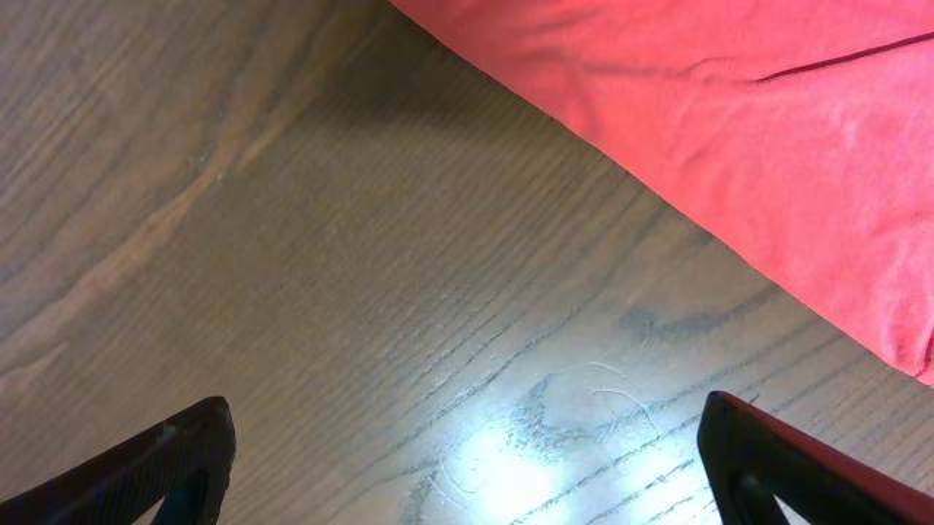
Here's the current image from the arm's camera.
- The fabric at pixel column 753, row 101 - right of the hand or not?
- yes
- With 40 cm more along my pointing direction, would I still be short of the fabric?
- no
- wrist view, how much up or down to line the jaws with the fabric? No need to be exact.
- Estimate: 5 cm up.
